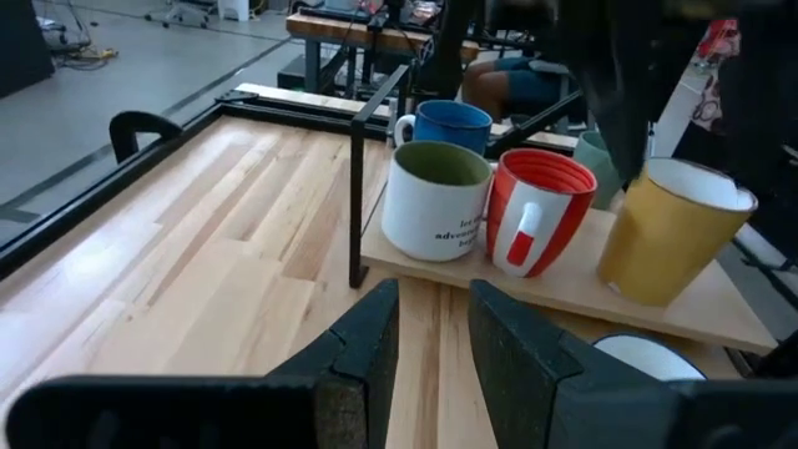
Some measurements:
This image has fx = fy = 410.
Input: With the camera held level facing north, which way from centre lies the yellow mug located at 686,211, east or west?
Output: east
Input: If this photo were rotated 90 degrees counterclockwise, would the handle located at 533,212 be above or below the yellow mug located at 686,211?
Output: below
